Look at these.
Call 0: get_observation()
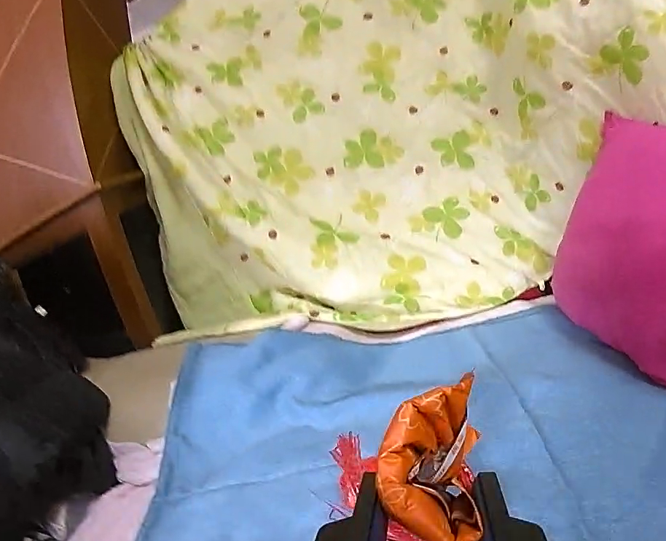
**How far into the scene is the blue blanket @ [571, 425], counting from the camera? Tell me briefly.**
The blue blanket @ [571, 425] sits 435mm from the camera.

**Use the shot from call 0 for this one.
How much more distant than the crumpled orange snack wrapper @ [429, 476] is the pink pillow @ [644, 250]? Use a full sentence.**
The range offset of the pink pillow @ [644, 250] beyond the crumpled orange snack wrapper @ [429, 476] is 367mm.

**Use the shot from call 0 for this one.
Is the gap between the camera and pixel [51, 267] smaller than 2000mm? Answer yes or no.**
yes

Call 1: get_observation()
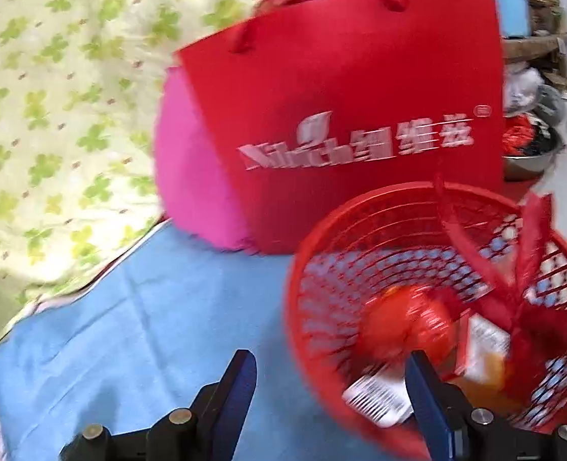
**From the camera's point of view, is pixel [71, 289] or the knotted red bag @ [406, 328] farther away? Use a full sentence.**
Of the pair the knotted red bag @ [406, 328] and pixel [71, 289], the one farther out is pixel [71, 289].

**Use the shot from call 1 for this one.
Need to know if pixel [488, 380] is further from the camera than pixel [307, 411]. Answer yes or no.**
no

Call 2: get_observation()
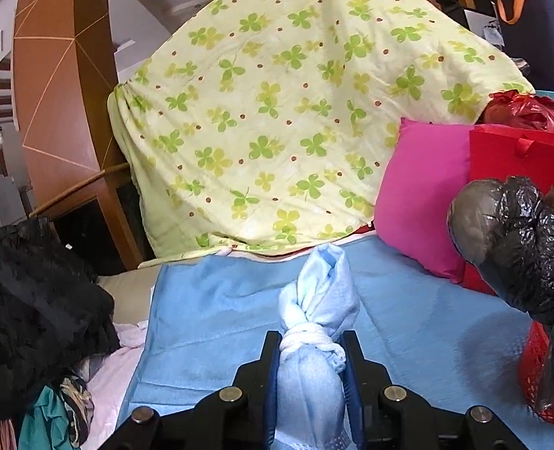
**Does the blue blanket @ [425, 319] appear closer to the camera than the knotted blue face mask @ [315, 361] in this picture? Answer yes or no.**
no

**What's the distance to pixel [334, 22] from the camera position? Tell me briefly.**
The z-distance from the camera to pixel [334, 22] is 845mm.

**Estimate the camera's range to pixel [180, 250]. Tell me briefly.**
In camera coordinates, pixel [180, 250] has a depth of 1126mm.

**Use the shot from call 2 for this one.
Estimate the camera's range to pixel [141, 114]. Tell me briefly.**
Measured from the camera, pixel [141, 114] is 1004mm away.

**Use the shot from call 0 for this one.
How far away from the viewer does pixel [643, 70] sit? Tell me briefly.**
From the lens, pixel [643, 70] is about 562mm away.

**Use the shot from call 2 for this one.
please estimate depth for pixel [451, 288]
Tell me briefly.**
The distance between the lens and pixel [451, 288] is 513mm.

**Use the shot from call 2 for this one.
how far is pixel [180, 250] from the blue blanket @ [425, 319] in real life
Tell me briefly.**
The distance from the blue blanket @ [425, 319] to pixel [180, 250] is 948mm.

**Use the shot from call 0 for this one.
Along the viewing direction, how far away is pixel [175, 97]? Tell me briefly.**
The camera sees pixel [175, 97] at a depth of 986mm.

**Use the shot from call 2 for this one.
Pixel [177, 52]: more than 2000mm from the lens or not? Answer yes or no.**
no

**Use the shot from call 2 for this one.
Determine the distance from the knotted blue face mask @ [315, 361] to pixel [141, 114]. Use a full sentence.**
The real-world distance between the knotted blue face mask @ [315, 361] and pixel [141, 114] is approximately 1183mm.

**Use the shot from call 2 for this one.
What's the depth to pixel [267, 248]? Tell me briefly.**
Pixel [267, 248] is at a depth of 933mm.

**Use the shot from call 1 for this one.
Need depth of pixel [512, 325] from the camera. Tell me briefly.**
Measured from the camera, pixel [512, 325] is 169mm away.

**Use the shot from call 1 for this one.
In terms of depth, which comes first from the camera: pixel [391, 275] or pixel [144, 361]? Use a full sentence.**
Of pixel [144, 361] and pixel [391, 275], the one nearer the lens is pixel [391, 275].

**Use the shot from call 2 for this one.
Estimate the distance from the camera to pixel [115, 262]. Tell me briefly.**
Pixel [115, 262] lies at roughly 990mm from the camera.

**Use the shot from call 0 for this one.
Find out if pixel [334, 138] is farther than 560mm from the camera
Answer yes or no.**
yes

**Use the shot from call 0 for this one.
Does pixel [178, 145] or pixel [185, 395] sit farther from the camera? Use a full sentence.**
Of pixel [178, 145] and pixel [185, 395], the more distant from the viewpoint is pixel [178, 145].

